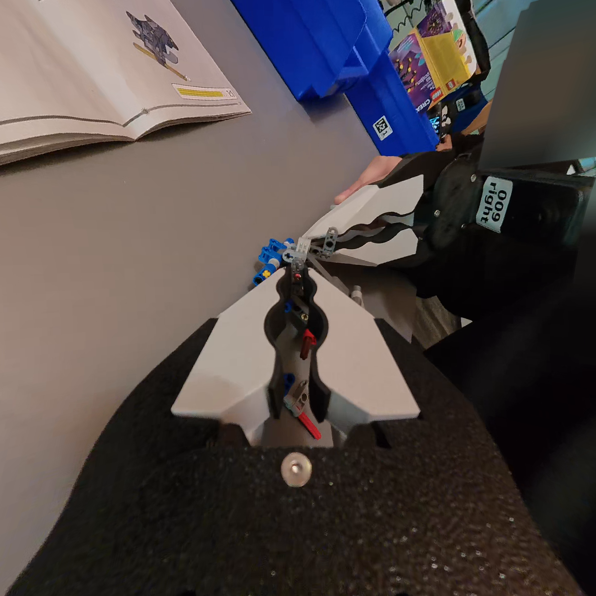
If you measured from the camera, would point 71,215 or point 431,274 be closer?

point 71,215

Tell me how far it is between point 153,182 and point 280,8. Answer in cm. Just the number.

27.3

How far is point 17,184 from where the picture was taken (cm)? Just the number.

10.3

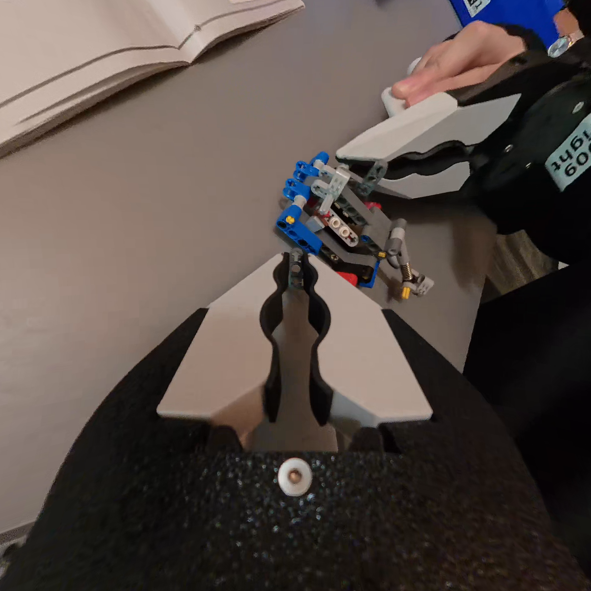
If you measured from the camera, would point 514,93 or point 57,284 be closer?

point 57,284

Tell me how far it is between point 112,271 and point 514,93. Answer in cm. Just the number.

21.9

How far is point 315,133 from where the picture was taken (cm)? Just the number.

19.7

